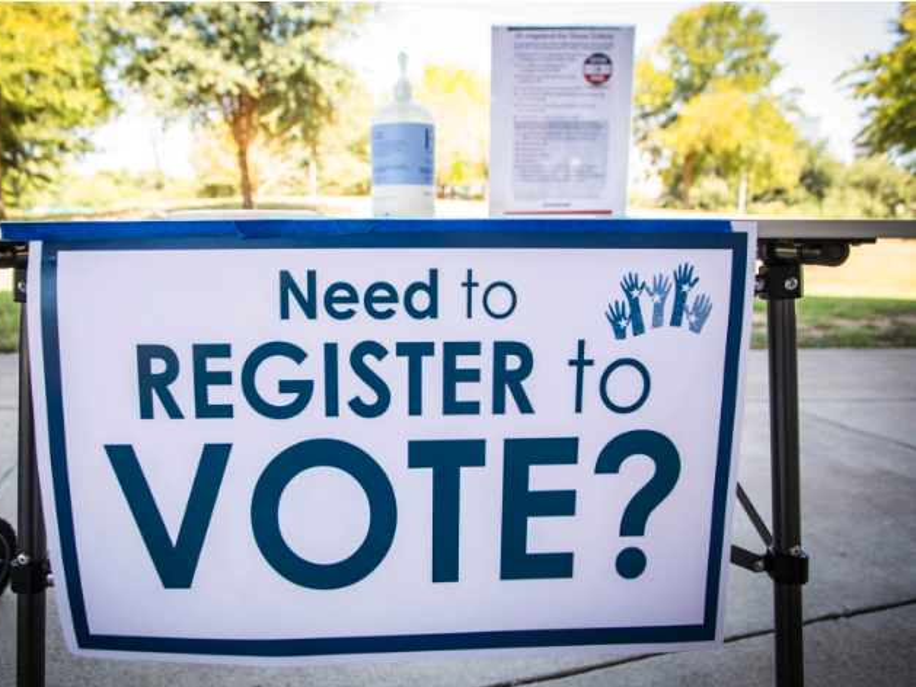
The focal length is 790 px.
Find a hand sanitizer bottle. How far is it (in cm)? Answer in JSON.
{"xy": [404, 155], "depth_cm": 116.3}
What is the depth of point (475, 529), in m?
1.036
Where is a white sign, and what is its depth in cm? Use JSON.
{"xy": [391, 444], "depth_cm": 101.6}
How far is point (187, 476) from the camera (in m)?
1.007
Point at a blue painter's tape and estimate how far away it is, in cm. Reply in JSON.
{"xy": [332, 230], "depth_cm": 96.2}
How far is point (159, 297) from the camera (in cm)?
97.5
